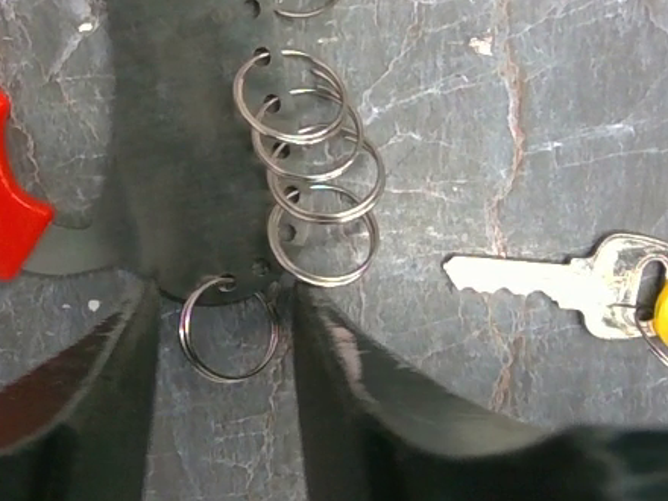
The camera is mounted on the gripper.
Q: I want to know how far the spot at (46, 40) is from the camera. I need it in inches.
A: 5.1
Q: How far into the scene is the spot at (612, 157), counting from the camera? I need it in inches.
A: 6.1
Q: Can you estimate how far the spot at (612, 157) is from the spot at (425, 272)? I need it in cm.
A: 4.8
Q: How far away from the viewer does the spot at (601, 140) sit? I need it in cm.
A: 15.3
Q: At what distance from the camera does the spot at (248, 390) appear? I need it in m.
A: 0.158
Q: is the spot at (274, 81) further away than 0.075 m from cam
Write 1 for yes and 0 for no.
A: 1
